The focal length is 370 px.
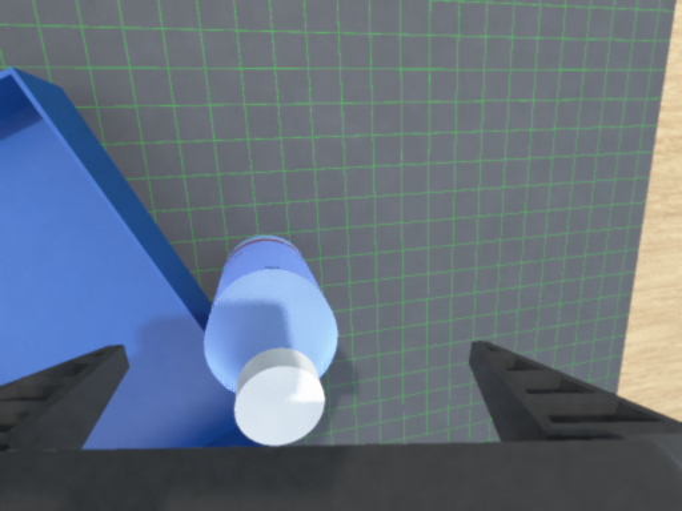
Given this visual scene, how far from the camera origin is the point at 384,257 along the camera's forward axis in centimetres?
29.7

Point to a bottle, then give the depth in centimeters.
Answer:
[271,329], 14.5 centimeters

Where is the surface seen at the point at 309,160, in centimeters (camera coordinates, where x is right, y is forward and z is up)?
(-2.3, 26.7, 6.9)

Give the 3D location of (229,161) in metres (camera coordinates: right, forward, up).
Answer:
(-0.077, 0.256, 0.065)

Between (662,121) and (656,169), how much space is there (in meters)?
0.148

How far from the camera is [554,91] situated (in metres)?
0.298

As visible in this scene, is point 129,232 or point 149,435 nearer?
point 129,232

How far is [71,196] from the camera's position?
236mm

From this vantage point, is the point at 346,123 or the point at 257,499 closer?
the point at 257,499

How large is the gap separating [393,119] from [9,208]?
258 mm

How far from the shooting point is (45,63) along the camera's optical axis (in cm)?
22.1

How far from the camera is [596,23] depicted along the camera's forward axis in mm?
293

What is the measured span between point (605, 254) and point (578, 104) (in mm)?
140

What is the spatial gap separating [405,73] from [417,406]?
10.98 inches

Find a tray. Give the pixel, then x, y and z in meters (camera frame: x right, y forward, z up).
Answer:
(99, 280), at (-0.164, 0.251, -0.017)

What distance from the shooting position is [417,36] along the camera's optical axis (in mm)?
265

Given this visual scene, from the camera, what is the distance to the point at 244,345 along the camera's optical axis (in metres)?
0.143

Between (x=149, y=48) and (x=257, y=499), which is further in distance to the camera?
(x=149, y=48)

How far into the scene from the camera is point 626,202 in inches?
13.33
